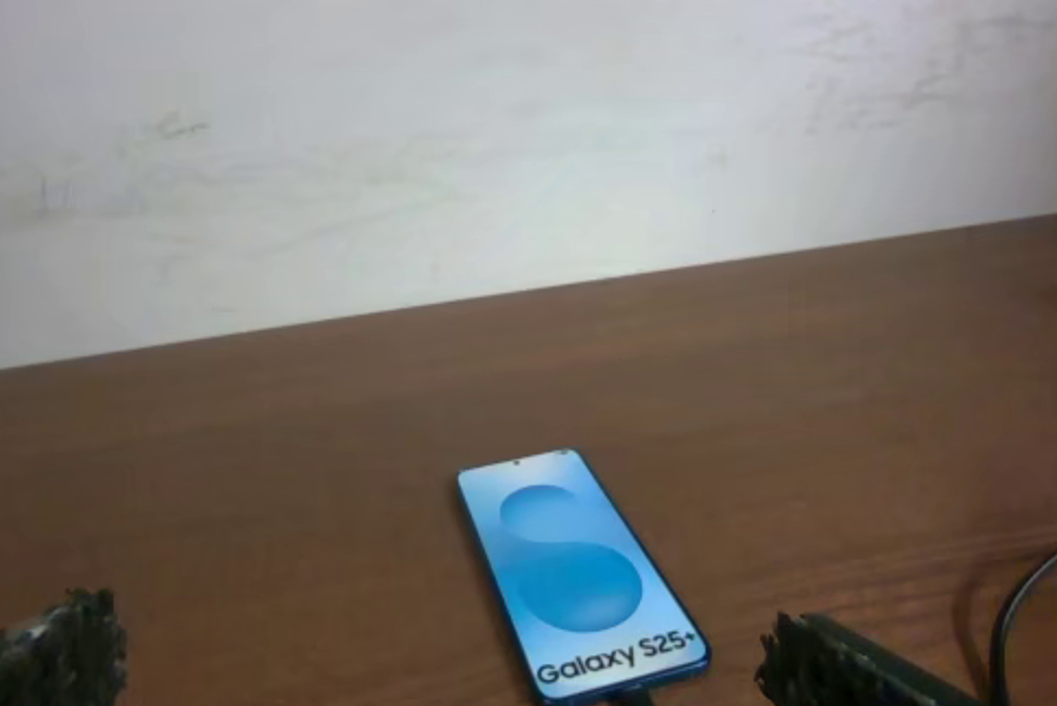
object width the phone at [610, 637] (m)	0.074
